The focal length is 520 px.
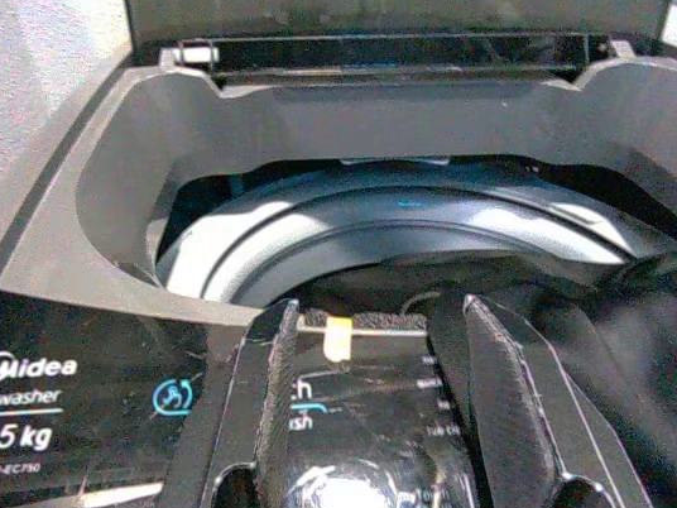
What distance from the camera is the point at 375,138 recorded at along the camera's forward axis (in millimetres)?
428

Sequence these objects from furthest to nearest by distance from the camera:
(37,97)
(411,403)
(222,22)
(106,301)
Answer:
(37,97) > (222,22) > (106,301) > (411,403)

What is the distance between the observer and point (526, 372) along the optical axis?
7.5cm

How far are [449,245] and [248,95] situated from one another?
0.832 feet

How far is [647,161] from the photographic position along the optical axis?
40.0cm

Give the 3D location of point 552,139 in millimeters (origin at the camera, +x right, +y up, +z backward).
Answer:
(178, 96, -432)

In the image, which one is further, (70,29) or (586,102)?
(70,29)

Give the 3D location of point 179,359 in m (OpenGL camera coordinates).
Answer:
(-0.046, -0.030, -0.145)

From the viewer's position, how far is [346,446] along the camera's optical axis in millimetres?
125

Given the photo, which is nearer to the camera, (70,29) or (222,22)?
(222,22)

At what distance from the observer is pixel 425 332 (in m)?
0.15

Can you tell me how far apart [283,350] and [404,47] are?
14.48 inches

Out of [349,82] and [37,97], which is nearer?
[349,82]

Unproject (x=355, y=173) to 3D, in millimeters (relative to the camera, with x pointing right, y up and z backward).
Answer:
(16, 79, -501)

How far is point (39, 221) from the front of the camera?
211 mm

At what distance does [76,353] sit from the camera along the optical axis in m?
0.15

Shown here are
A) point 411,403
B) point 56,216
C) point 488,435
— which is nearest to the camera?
point 488,435

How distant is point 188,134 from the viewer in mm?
378

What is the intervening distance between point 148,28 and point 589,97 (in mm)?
344

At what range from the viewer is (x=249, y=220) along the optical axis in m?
0.45

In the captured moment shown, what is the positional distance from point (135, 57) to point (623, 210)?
42.1 cm

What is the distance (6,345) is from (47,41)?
53.6cm
